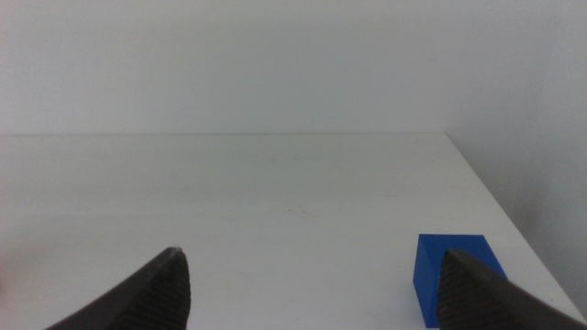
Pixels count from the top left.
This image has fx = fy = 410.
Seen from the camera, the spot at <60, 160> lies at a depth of 567 mm.
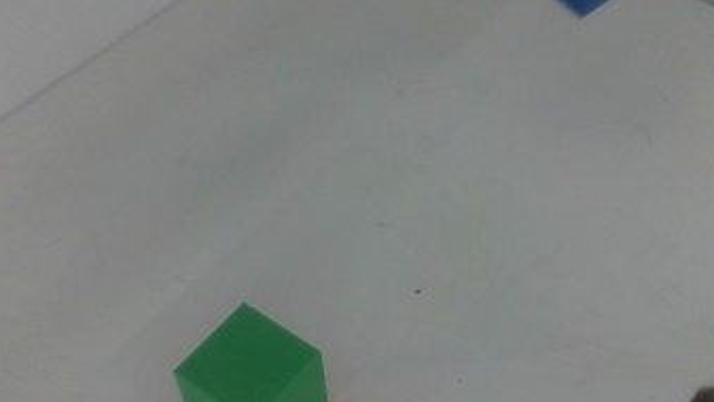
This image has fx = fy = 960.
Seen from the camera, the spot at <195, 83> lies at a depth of 781 mm.
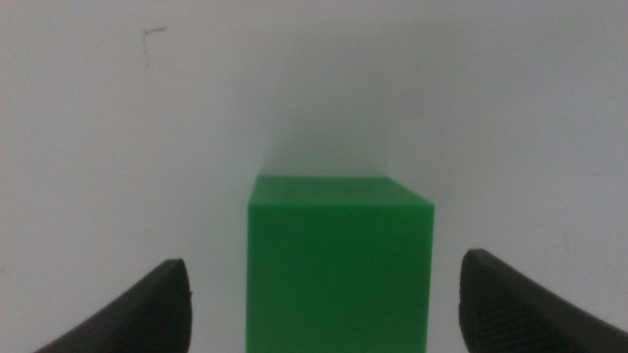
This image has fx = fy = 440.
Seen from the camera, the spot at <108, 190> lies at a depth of 170 mm.
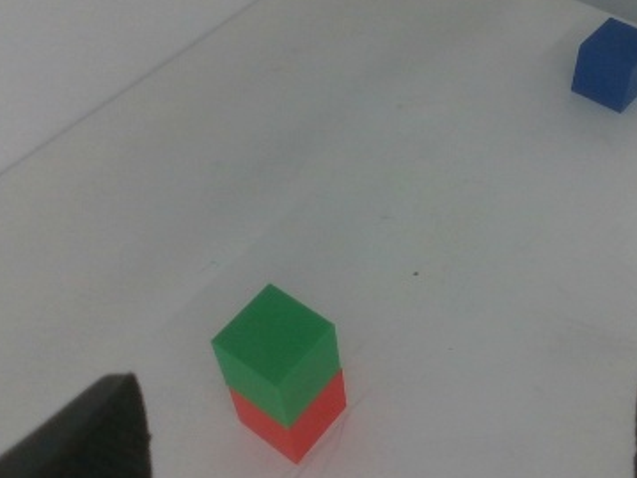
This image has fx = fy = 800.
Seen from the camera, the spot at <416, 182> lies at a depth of 680 mm.
